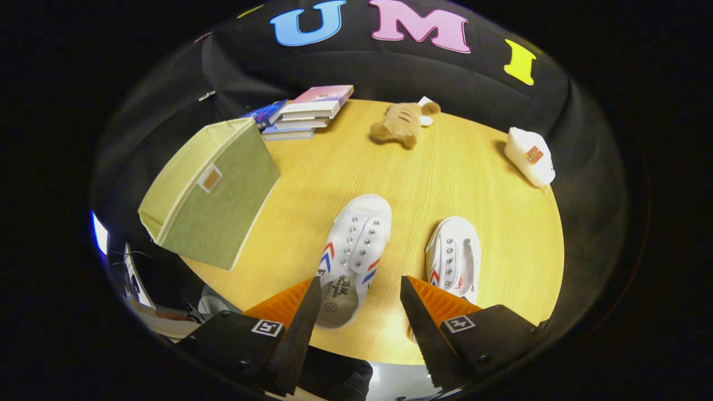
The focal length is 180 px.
**Judge whether the plush toy at (402,123) lies more than 300 millimeters away from the camera.**
Yes.

**Check if pixel (315,171) is closer to camera than pixel (281,283).**
No.

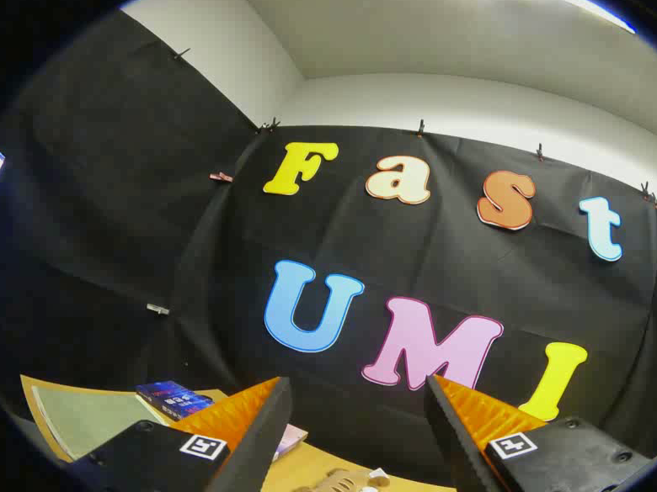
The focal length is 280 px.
**Judge whether the blue book at (173,398) lies more than 400 millimeters away from the camera.**
Yes.

**Check if pixel (317,179) is closer to camera than pixel (489,383).**
No.

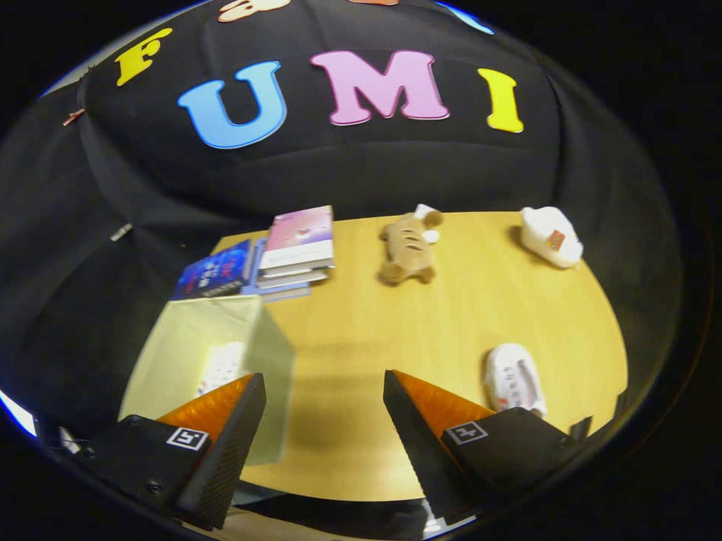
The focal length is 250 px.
**Judge whether pixel (328,317) lies more than 200 millimeters away from the camera.**
Yes.

**Check if the brown plush toy at (408,248) is closer to camera than the wooden table at (438,315).**
No.

